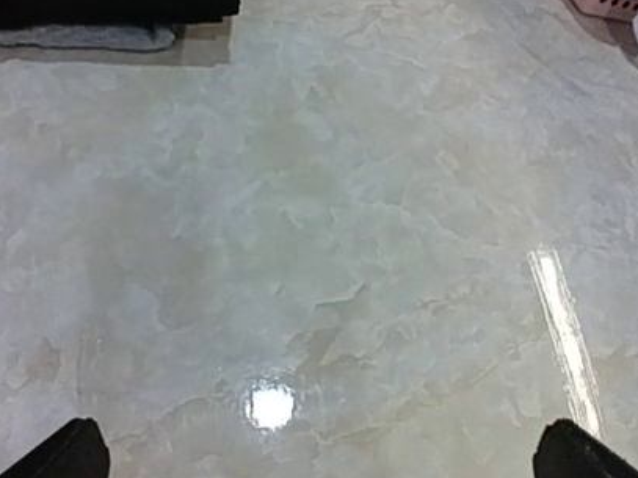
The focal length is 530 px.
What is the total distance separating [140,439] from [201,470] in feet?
0.091

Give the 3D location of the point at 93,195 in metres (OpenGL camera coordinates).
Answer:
(-0.113, 0.020, -0.250)

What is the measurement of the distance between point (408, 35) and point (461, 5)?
2.87 inches

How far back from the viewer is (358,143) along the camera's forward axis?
0.293 m

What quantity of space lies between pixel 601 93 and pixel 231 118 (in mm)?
279

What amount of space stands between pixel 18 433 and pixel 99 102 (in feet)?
0.600

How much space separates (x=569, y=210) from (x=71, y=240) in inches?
10.83

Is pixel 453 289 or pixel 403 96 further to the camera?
pixel 403 96

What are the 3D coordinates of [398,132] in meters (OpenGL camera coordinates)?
(0.046, 0.061, -0.302)

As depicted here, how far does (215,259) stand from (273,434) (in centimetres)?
8.5

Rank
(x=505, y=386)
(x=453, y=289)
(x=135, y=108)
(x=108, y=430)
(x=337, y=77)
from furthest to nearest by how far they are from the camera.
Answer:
(x=337, y=77), (x=135, y=108), (x=453, y=289), (x=505, y=386), (x=108, y=430)

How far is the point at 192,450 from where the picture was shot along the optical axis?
0.662 feet

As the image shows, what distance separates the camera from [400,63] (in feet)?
1.096

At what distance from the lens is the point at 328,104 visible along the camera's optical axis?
305 mm

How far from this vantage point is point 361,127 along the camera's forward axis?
29.9cm

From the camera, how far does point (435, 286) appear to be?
0.842ft

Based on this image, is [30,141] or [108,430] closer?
[108,430]

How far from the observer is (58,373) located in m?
0.206

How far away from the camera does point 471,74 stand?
34.1 centimetres

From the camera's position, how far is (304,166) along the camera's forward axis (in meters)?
0.280

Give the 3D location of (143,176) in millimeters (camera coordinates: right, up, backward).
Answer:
(-89, 31, -261)

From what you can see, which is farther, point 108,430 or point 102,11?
point 102,11

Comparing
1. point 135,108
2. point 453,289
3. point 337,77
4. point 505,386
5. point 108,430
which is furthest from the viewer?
point 337,77
